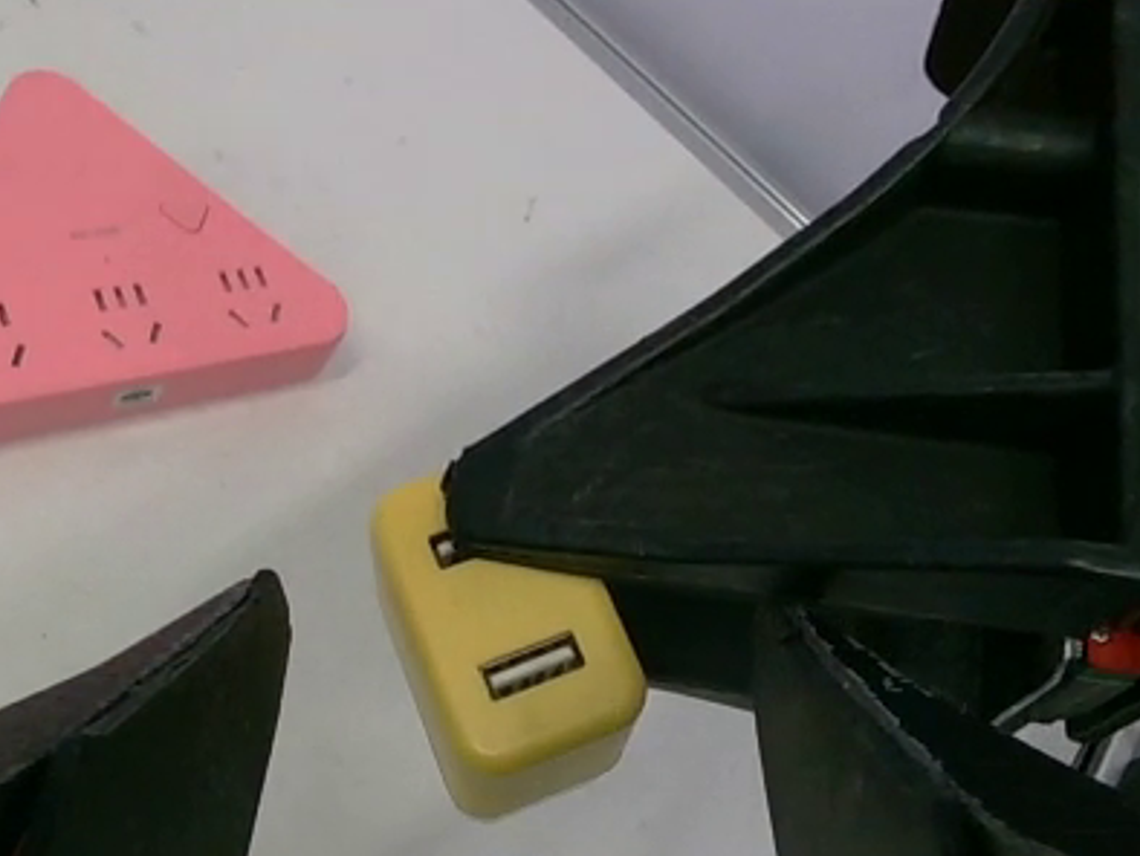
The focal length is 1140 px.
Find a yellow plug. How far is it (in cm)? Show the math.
Location: (525, 675)
Opposite edges: (404, 667), (605, 596)
Span in the image = sqrt((605 - 404)^2 + (667 - 596)^2) = 213 px
Real span: about 2.7 cm
Depth = focal length * real span / span in the image = 1140 * 2.7 / 213 = 14.5 cm
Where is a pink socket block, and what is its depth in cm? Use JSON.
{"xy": [88, 284], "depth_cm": 35.6}
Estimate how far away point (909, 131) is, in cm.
60.1
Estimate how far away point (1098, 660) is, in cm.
14.4
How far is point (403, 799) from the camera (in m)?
0.345
